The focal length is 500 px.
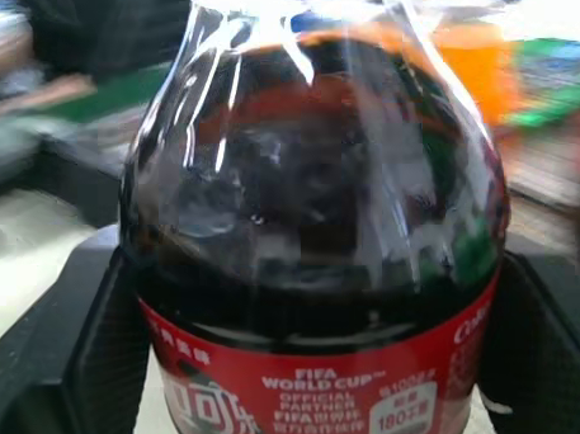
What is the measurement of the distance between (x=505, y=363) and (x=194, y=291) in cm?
4.7

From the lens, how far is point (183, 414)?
7.3 cm

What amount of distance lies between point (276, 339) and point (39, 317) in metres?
0.030

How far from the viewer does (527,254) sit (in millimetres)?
75

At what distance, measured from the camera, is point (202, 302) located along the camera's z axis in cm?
6.0

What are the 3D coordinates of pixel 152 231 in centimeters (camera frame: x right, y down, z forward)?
(-1.7, 0.2, 6.3)

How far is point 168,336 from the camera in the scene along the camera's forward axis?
2.56 inches

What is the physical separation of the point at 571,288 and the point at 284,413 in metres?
0.041

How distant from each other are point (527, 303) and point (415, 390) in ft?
0.070

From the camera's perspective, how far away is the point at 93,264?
0.070 meters

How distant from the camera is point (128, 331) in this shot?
0.068m

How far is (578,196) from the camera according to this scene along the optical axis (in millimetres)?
256

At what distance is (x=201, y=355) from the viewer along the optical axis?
62mm

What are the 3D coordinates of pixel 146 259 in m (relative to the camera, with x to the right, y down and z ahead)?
(-0.019, 0.005, 0.064)

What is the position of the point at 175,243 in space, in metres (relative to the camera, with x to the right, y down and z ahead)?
(-0.014, 0.003, 0.061)

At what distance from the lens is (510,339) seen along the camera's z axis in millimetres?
74

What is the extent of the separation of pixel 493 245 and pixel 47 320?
2.22 inches

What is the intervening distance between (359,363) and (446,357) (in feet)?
0.041
